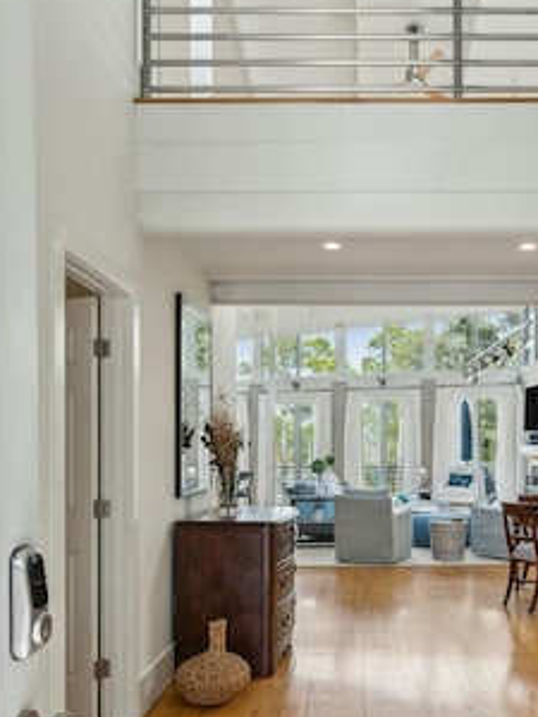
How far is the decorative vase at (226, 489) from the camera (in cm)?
485.2
